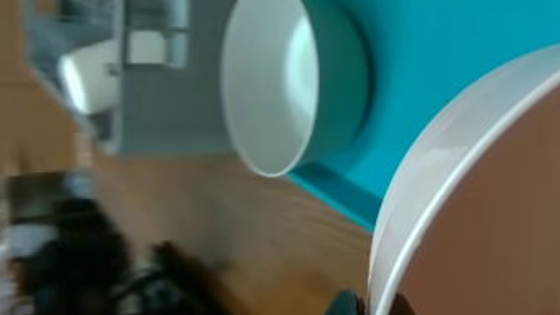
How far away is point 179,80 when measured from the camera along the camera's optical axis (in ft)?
1.435

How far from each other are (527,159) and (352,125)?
7.95 inches

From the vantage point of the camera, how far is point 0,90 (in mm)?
918

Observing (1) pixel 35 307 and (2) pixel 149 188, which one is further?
(2) pixel 149 188

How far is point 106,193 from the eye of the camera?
0.906 m

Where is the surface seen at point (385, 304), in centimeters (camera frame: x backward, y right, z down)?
(-8.0, 1.6, 2.2)

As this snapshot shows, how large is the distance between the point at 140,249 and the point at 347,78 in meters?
0.553

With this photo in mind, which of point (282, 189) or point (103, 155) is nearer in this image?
point (282, 189)

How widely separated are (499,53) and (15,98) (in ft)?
2.841

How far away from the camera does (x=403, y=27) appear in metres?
0.292

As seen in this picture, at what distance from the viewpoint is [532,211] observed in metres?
0.120

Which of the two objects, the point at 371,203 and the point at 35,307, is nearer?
the point at 371,203

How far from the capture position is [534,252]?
0.405 ft

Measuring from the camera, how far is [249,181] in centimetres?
47.7

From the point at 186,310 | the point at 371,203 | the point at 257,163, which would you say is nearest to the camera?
the point at 371,203

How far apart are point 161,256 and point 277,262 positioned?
0.247m

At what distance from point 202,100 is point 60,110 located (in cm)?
59.8

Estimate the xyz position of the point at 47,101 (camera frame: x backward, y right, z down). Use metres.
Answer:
(-0.954, -0.377, -0.094)

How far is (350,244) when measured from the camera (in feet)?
1.174

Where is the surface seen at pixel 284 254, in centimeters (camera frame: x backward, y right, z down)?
(-43.5, 0.5, 7.6)

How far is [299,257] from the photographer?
0.415 m

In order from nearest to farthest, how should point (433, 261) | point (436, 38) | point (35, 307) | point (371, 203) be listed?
point (433, 261)
point (436, 38)
point (371, 203)
point (35, 307)

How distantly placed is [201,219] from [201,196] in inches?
0.96
